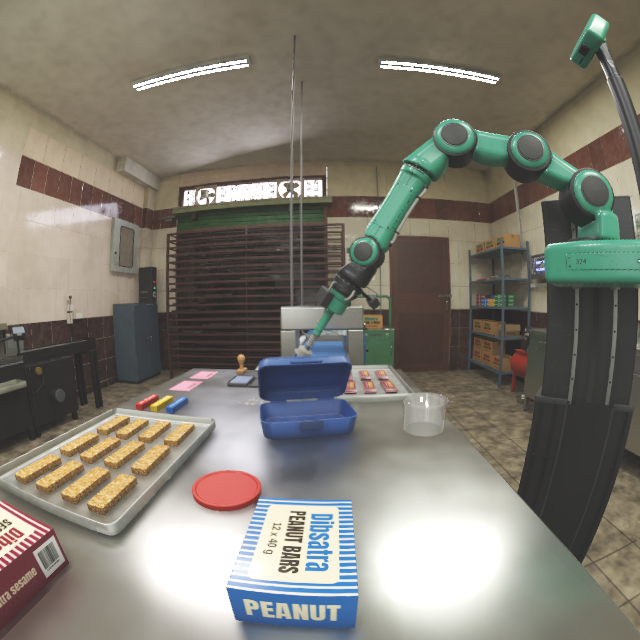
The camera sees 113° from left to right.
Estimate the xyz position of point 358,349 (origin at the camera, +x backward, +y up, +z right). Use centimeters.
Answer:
(-193.3, -17.6, 23.0)

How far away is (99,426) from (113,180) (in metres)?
4.732

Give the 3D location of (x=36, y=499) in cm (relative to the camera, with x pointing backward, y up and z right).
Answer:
(-28.8, -25.7, -40.6)

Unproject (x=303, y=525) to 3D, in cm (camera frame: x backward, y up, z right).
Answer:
(-29.4, -21.5, -1.7)

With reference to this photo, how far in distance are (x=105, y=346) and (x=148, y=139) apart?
9.618 feet

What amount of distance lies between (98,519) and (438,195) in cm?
549.6

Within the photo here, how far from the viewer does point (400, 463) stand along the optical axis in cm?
52.7

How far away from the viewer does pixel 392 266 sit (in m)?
4.879

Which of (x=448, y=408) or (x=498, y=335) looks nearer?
(x=448, y=408)

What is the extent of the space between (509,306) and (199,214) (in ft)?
16.331

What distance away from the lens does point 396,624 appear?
0.197 meters

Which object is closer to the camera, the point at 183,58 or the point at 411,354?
the point at 183,58

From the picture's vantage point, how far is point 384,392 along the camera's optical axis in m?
0.974

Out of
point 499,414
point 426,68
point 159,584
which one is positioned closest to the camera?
point 159,584

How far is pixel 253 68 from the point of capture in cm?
241.2

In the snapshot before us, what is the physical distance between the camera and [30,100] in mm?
1891

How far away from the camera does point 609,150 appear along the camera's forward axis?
6.267 ft

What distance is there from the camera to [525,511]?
33.2cm

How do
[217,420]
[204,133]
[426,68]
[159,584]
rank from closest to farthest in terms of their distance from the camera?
[159,584] → [217,420] → [426,68] → [204,133]

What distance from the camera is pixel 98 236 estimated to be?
3.670m

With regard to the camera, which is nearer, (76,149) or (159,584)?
(159,584)

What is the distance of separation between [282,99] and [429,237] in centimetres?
303.9

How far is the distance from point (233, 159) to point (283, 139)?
101.6 cm
